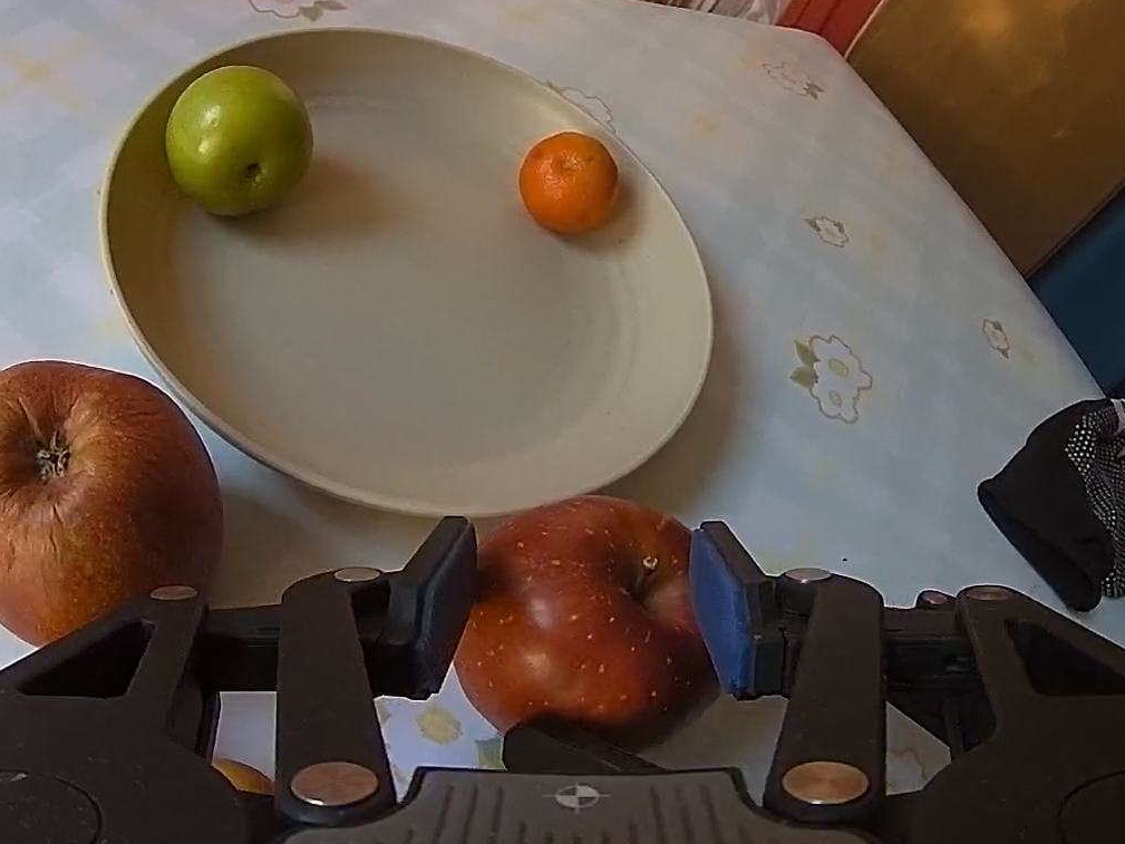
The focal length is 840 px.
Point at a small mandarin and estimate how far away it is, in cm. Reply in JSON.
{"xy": [568, 181], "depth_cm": 28.4}
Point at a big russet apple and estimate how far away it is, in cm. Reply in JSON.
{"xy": [77, 495], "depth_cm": 12.9}
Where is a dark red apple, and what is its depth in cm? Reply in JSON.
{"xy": [584, 623], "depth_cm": 14.6}
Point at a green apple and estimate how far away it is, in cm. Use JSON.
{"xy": [239, 155], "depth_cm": 21.9}
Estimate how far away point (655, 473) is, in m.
0.26
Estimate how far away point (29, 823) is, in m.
0.05
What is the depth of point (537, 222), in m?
0.30
